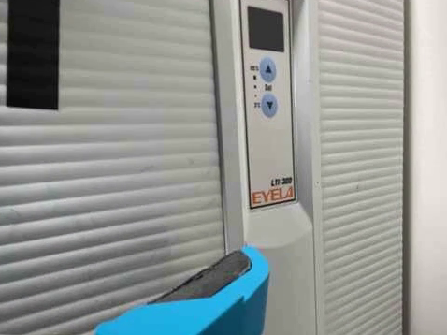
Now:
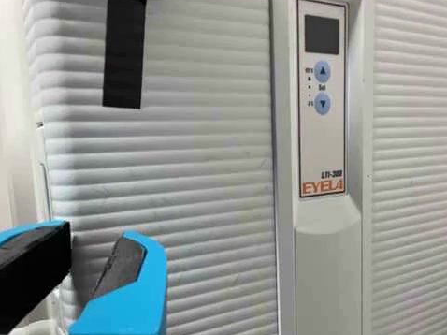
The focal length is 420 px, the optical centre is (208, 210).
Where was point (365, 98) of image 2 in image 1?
[311, 100]
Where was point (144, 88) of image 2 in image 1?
[62, 85]
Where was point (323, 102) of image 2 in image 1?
[269, 103]
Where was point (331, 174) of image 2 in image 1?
[281, 181]
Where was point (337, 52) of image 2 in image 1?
[282, 49]
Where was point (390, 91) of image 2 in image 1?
[335, 91]
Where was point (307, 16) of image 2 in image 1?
[249, 8]
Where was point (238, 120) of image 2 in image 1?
[179, 123]
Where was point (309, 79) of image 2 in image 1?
[254, 77]
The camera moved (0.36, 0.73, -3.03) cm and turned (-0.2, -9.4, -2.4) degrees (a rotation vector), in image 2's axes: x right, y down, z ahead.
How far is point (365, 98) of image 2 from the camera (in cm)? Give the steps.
In image 1: (311, 100)
Lens distortion: small
With the camera's turn undone = (311, 100) rotated by (0.2, 9.4, 2.4) degrees = (393, 98)
Parallax in x = 393 - 365 = 28 px
Pixels from centre = 393 - 208 = 185 px
Depth = (focal length * move right - pixels from centre * move ahead) / parallax = (420 * 0.36 - 185 * (-3.03)) / 28 = (151.2 - (-560.55)) / 28 = 711.75 / 28 = 25.4 cm
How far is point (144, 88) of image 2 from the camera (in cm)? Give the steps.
In image 1: (62, 85)
Lens distortion: small
With the camera's turn undone = (62, 85) rotated by (0.2, 9.4, 2.4) degrees = (141, 84)
Parallax in y = 84 - 88 = -4 px, too small to triangulate
Depth by eye ≈ 18.9 cm
